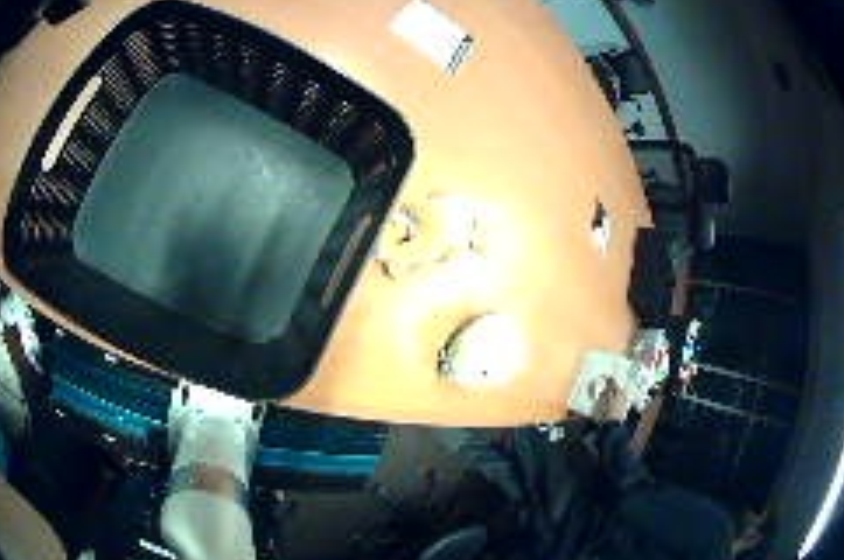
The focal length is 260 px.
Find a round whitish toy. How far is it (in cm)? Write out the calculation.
Position in the image: (481, 348)
Endpoints: (481, 316), (481, 386)
Size in the image = 386 - 316 = 70 px
True size ≈ 11.6 cm
Depth = focal length · true size / size in the image = 260 · 11.6 / 70 = 43.1 cm
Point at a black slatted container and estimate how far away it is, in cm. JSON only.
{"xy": [218, 169], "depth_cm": 24.8}
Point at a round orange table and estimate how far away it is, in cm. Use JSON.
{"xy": [516, 162], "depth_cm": 50.1}
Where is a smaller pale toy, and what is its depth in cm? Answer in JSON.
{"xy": [450, 232], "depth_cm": 33.0}
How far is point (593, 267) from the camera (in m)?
0.760
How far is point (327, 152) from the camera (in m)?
0.311
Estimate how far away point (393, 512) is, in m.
1.465
